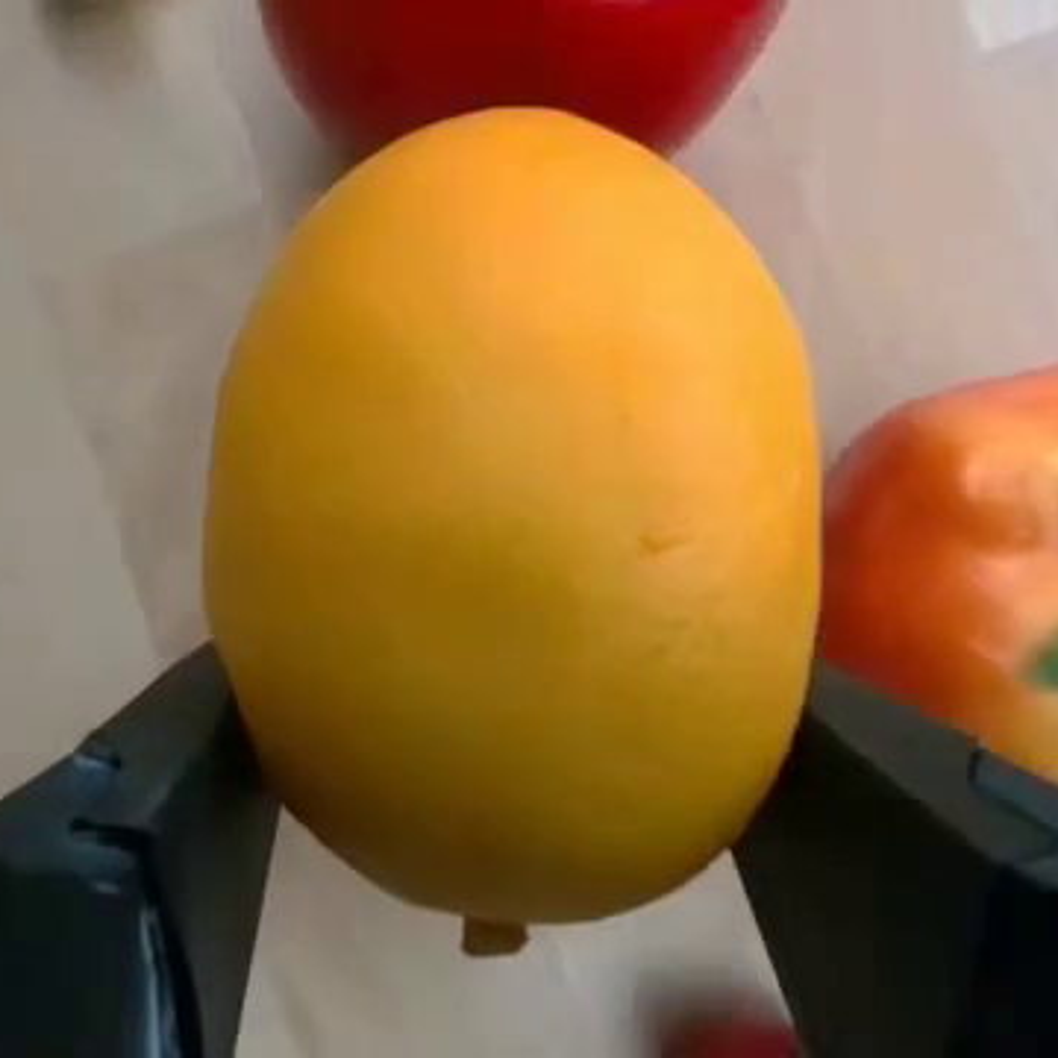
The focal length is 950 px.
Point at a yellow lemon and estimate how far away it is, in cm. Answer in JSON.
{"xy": [509, 504], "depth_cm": 6.7}
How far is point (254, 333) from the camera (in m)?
0.08
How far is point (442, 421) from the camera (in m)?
0.07
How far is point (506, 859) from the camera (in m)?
0.07
